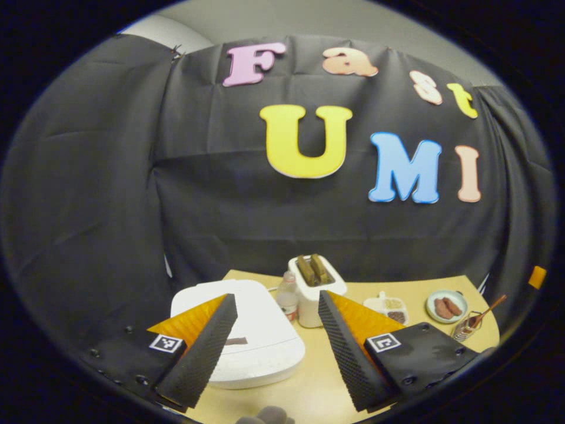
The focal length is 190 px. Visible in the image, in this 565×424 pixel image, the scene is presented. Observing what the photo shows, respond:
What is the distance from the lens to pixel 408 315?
0.470 metres

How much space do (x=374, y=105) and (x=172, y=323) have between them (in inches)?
30.02

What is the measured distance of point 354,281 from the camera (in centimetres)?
73.1

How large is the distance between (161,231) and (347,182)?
80.1 centimetres

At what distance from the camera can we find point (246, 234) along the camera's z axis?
0.707 m

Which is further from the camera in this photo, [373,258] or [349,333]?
[373,258]

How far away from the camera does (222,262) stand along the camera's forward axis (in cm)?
76.6

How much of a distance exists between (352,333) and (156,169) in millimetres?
863

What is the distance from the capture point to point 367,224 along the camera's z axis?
2.111ft

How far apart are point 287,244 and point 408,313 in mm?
578

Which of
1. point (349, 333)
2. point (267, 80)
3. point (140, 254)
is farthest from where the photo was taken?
point (140, 254)

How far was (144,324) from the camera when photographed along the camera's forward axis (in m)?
0.504

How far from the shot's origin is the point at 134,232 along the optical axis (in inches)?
21.61

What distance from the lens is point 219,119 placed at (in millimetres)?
575

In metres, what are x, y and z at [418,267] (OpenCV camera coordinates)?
(0.644, 0.290, 0.681)

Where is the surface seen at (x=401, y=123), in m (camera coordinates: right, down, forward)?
(0.434, -0.364, 0.507)

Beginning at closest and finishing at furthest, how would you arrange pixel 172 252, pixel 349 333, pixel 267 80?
pixel 349 333 → pixel 267 80 → pixel 172 252

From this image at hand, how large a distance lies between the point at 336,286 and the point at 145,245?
0.726 meters

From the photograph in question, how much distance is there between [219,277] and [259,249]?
0.281 m

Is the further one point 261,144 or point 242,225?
point 242,225

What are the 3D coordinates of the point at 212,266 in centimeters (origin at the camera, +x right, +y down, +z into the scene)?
(-32.0, 28.3, 78.2)

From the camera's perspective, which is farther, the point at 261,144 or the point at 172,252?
the point at 172,252

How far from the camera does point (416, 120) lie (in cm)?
49.0
